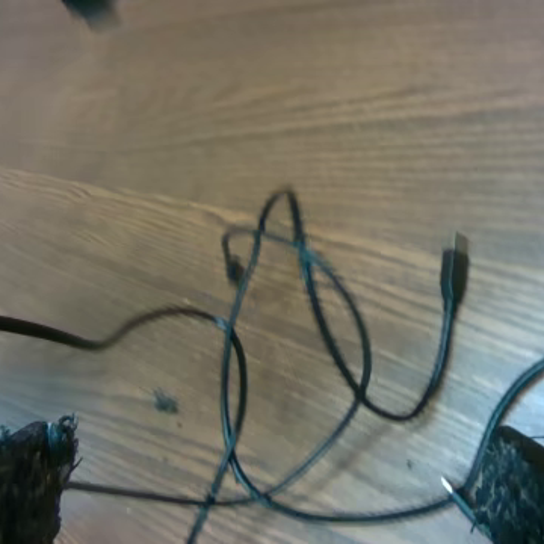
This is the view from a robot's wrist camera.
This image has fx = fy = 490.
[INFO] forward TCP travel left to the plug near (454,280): 19 cm
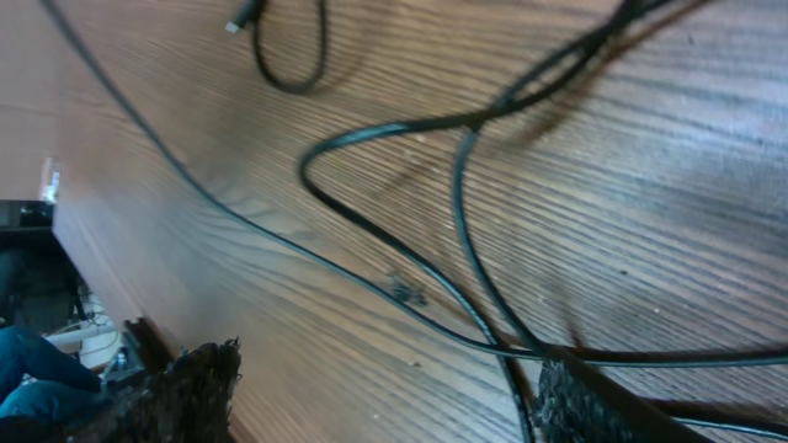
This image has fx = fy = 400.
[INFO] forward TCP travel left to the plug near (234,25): 27 cm
